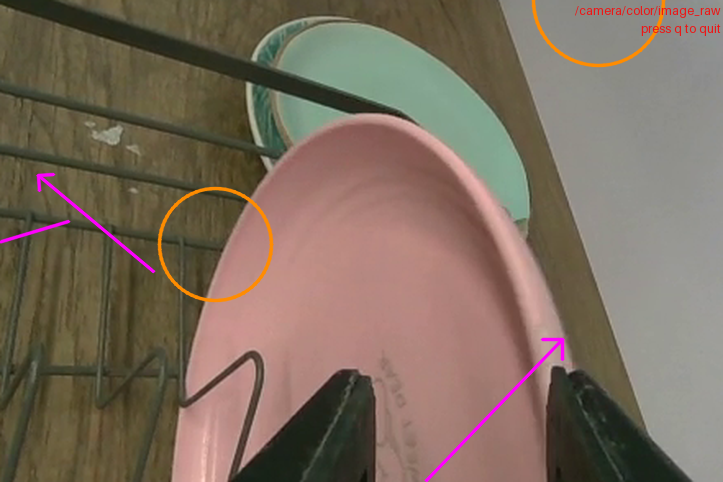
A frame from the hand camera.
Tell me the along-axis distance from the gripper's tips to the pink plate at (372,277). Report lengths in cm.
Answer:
9.0 cm
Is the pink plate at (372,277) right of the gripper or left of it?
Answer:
left
